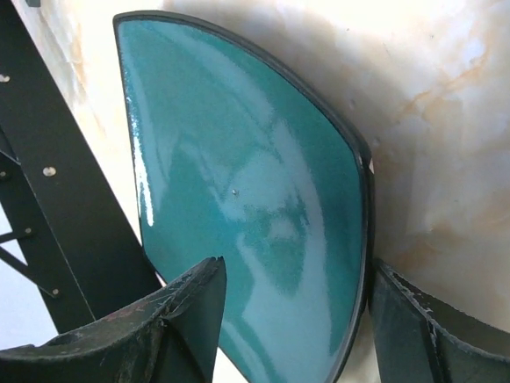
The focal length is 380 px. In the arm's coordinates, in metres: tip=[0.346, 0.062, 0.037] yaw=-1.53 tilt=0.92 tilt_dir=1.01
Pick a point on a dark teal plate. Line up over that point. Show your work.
Dark teal plate: at (255, 180)
Where the gripper would land: (305, 260)
Offset right in the image ≈ -0.029 m
Offset up in the image ≈ 0.026 m
Image right, in the arm's axes = (cos(yaw), sin(yaw)) = (cos(-1.53), sin(-1.53)) = (0.041, -0.999)
Image up, in the arm's axes = (-sin(yaw), cos(yaw)) = (0.999, 0.041)
Move = offset right × image right + offset up × image up = -0.029 × (0.041, -0.999) + 0.026 × (0.999, 0.041) = (0.025, 0.030) m
New position = tip + move = (0.346, 0.062) + (0.025, 0.030) = (0.371, 0.092) m
Length of the move = √(0.025² + 0.030²) = 0.039 m
Already lined up (within 0.02 m)? 0.039 ≥ 0.02, so no
